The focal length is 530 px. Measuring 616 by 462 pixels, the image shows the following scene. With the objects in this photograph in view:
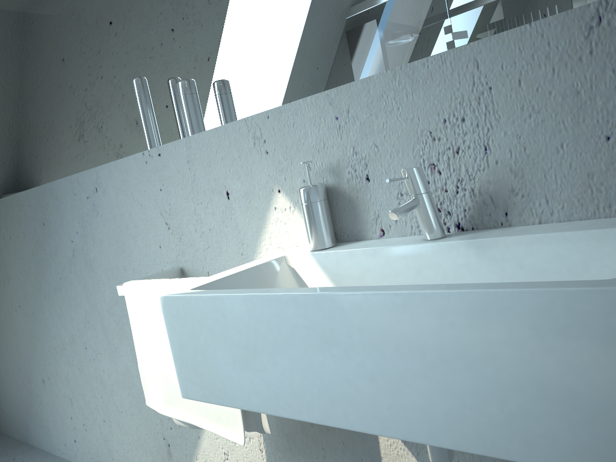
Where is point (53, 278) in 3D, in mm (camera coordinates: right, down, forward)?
(-1030, 191, 2162)

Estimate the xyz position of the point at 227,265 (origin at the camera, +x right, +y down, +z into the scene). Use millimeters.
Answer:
(-223, 95, 1469)

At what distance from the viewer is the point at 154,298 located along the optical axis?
1.36 meters

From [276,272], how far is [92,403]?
1421 millimetres

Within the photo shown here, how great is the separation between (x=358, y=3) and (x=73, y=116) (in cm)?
132

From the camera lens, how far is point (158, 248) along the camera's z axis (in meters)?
1.66

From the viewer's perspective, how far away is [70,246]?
6.62 ft

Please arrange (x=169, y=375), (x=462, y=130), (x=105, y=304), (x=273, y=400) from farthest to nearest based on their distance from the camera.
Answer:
(x=105, y=304) > (x=169, y=375) > (x=462, y=130) > (x=273, y=400)

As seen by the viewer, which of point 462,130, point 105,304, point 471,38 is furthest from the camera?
point 105,304

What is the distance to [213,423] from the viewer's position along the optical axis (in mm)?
1313

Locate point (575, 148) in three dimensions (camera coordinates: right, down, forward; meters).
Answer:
(0.43, -0.13, 0.87)

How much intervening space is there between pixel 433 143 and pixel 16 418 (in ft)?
8.96

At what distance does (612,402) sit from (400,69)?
71 cm

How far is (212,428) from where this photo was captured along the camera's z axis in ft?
4.31

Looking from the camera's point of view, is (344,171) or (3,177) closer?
(344,171)

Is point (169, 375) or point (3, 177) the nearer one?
point (169, 375)

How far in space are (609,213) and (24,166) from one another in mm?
2340

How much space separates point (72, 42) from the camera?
6.37ft

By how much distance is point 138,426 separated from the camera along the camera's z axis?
1.97 m

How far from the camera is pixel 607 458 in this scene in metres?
0.54

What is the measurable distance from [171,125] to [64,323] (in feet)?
3.42

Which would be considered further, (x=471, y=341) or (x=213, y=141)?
(x=213, y=141)

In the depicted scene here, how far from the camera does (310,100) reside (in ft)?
3.87
